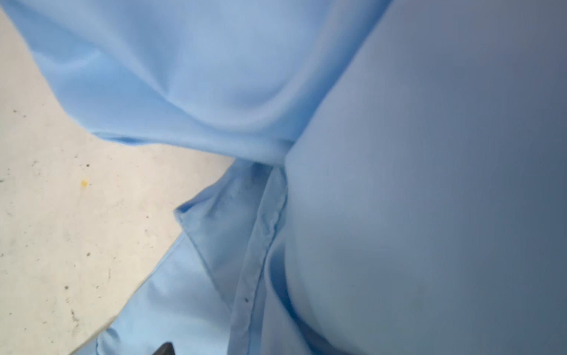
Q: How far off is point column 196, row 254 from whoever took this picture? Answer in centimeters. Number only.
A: 11.8
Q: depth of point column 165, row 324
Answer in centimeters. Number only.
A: 11.4
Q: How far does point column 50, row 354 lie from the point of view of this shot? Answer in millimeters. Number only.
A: 129
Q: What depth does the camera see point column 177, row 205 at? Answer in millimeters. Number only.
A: 125
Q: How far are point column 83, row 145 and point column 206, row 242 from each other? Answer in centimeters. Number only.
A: 8.8
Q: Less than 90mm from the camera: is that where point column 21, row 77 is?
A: no
